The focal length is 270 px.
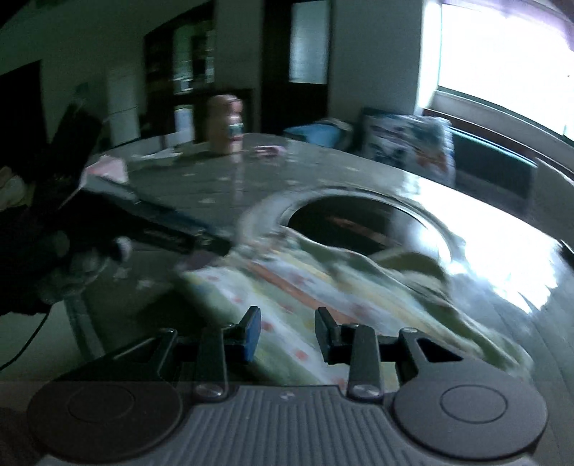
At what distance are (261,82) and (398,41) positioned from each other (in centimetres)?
150.4

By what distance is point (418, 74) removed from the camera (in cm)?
151.1

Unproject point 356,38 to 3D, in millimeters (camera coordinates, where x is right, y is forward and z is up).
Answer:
(563, 1625, 1714)

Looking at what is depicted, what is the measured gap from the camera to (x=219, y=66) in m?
2.615

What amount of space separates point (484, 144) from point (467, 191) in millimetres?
366

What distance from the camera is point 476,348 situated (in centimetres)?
17.9

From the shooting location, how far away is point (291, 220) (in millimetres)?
383

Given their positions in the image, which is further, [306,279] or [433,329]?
[306,279]

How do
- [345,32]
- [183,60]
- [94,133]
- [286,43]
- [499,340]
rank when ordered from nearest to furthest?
[94,133], [499,340], [345,32], [286,43], [183,60]

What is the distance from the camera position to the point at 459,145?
1.451m

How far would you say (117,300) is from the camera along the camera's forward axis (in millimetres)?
232

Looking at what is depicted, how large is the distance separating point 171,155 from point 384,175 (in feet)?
1.784

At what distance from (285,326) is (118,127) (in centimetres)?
472.8

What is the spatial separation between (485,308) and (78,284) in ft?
1.337

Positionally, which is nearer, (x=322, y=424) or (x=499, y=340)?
(x=322, y=424)

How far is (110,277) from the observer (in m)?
0.258

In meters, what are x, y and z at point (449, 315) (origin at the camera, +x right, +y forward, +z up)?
(0.149, 0.207, -0.063)

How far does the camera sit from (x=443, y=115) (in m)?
1.786

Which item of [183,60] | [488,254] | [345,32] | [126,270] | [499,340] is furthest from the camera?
[183,60]

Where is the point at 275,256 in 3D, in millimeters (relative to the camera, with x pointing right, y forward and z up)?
(-13, 282, -10)

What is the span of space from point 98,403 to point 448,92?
9.617 ft

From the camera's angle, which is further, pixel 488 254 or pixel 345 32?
pixel 345 32

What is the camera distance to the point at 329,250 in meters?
0.282
